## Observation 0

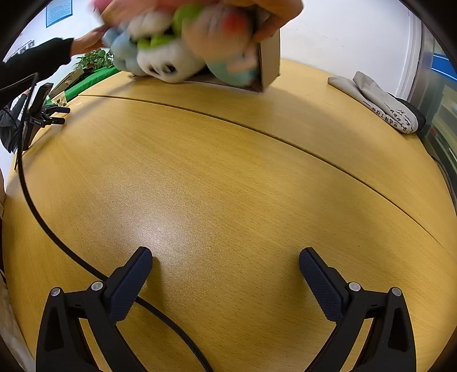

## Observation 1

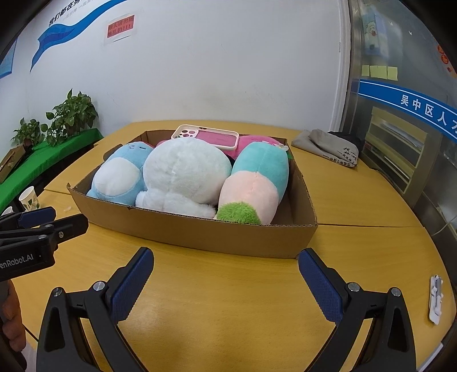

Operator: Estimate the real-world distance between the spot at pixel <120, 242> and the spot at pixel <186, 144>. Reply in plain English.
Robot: Around 8in.
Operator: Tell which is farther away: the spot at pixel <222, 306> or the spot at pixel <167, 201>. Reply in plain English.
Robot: The spot at pixel <167, 201> sits farther back.
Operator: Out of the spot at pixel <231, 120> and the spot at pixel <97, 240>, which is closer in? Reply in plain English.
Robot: The spot at pixel <97, 240> is the nearer one.
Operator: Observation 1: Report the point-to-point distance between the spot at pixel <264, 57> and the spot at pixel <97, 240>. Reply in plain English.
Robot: Around 40in.
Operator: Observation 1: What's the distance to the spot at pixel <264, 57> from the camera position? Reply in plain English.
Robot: Somewhere near 27in.
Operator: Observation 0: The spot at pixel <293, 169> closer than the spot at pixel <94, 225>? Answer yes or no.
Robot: No
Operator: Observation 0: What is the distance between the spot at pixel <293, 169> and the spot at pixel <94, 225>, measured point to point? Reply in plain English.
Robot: Just about 7in.
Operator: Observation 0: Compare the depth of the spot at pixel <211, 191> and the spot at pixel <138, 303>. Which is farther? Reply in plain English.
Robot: The spot at pixel <211, 191> is the farther one.
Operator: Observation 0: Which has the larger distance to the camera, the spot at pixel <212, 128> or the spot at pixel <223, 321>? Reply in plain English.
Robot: The spot at pixel <212, 128> is the more distant one.
